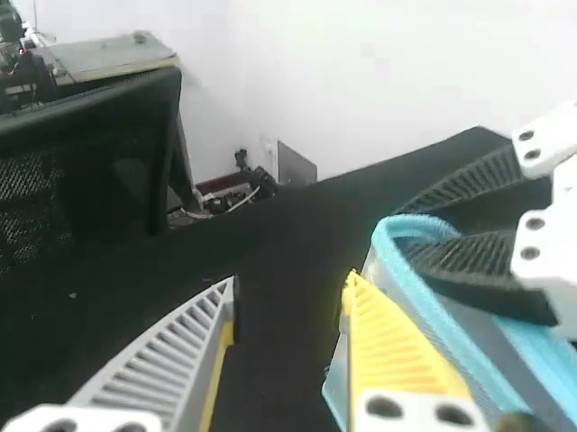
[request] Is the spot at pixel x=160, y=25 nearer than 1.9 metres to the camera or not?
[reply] yep
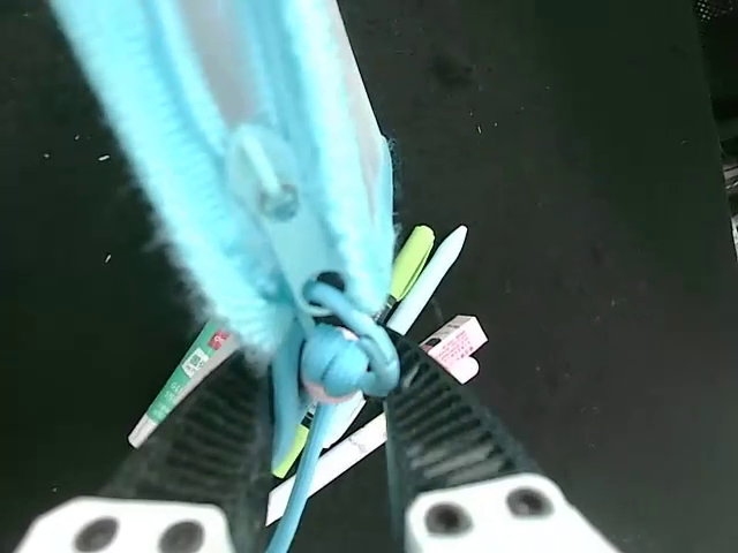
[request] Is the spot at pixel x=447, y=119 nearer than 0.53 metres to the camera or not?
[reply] yep
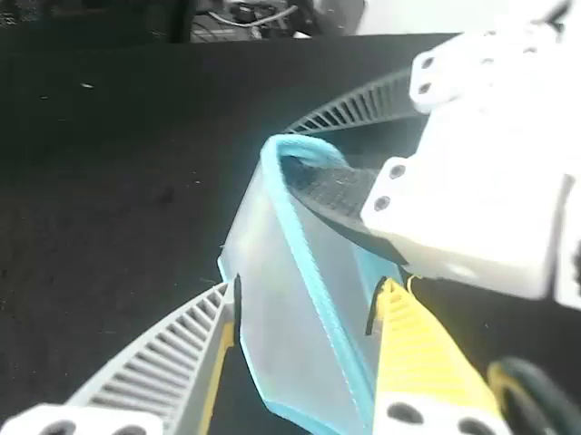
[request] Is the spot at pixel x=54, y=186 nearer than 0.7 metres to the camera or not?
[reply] yep
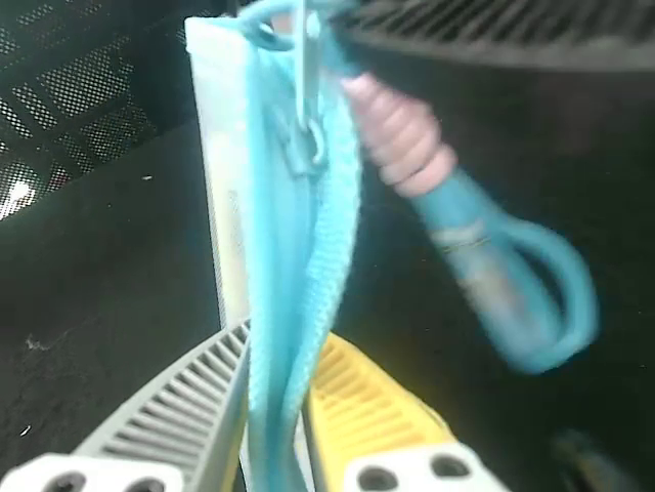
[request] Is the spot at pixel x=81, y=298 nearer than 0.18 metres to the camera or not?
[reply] nope
